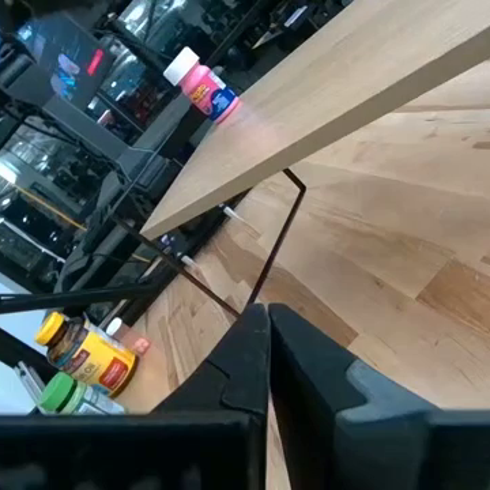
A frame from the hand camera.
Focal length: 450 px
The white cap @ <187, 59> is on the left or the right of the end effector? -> Left.
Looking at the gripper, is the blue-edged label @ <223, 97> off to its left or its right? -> Left.
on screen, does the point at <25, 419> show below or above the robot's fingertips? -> Below.
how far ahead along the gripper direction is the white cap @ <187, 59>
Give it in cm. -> 41.2 centimetres.
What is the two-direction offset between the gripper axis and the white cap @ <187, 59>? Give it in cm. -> Left: 5.8 centimetres / up: 7.6 centimetres.
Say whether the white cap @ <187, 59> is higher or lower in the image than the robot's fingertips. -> Higher.
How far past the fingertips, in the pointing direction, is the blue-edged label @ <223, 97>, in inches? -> 15.9 inches.
